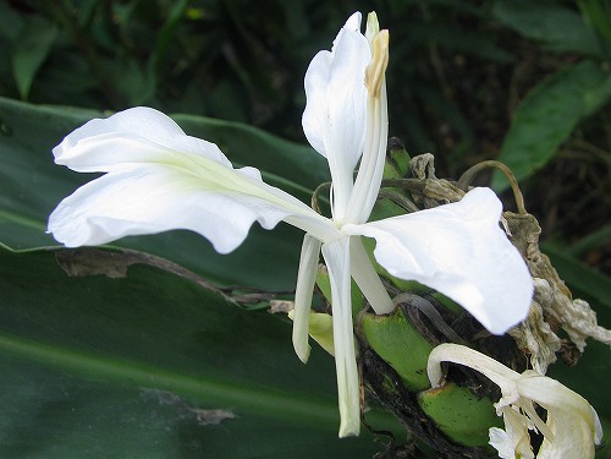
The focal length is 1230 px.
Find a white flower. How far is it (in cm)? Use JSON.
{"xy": [240, 197], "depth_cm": 25.4}
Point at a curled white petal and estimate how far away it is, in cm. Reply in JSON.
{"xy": [166, 187], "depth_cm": 24.7}
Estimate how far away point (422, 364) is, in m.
0.278
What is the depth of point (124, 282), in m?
0.358
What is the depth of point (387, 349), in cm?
27.7
